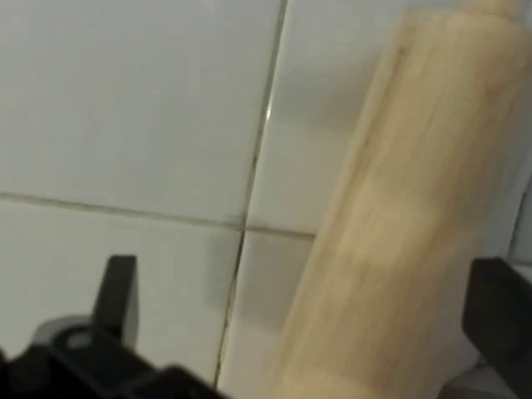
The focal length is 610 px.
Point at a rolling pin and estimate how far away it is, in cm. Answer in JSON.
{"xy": [371, 350], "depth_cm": 19.4}
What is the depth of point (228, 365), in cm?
25.1
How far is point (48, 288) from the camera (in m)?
0.237
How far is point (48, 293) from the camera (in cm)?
23.7
